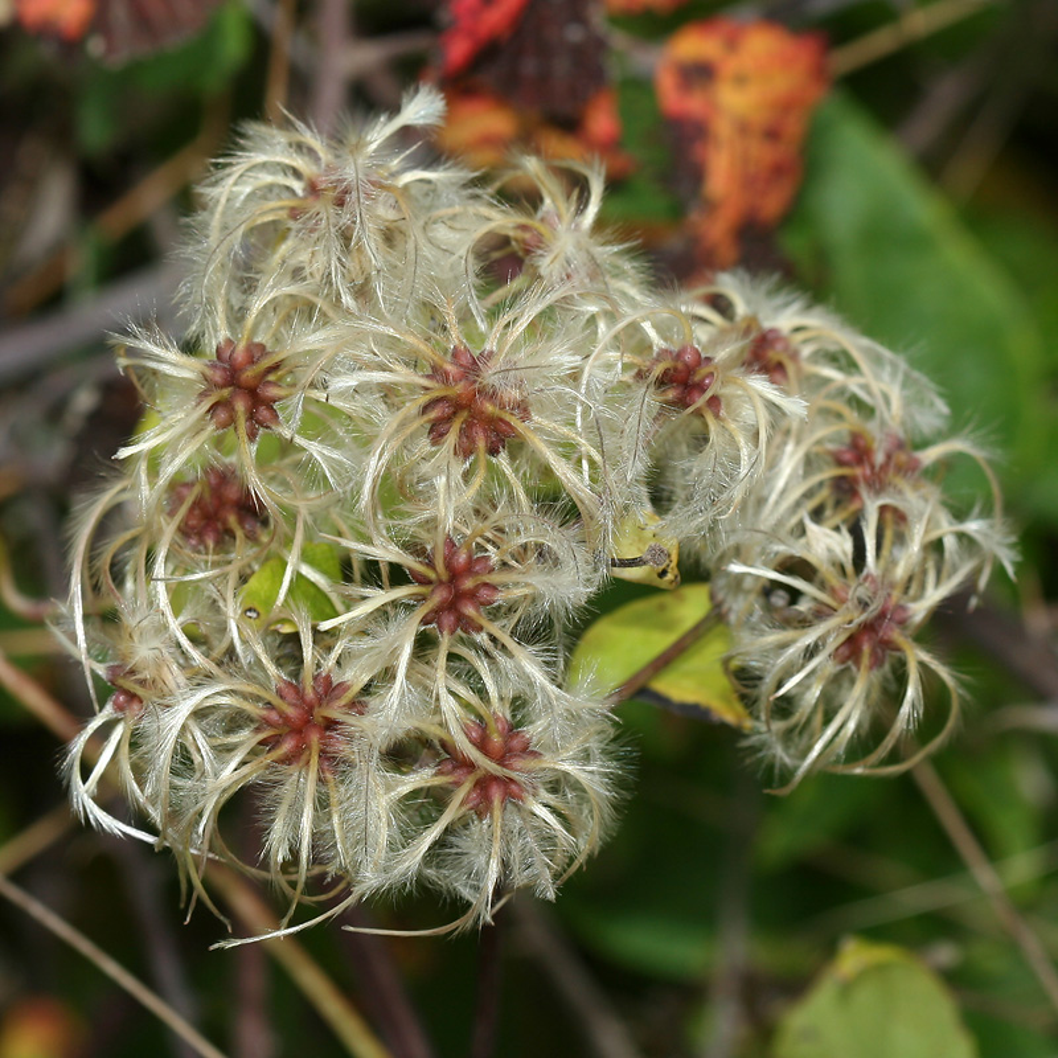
- How wide is the reddish-brown seed center at column 472, row 406 from the gripper's point of view?
- approximately 0.01 meters
- Determine whether the small green leaflet at column 650, row 640 is narrower than 0.03 meters.
- yes
- Could you tell me the width of the orange autumn leaf at column 741, row 119?
- approximately 0.02 meters
- Jaw opening for the clematis seed head cluster at column 475, row 525?
- approximately 0.10 meters
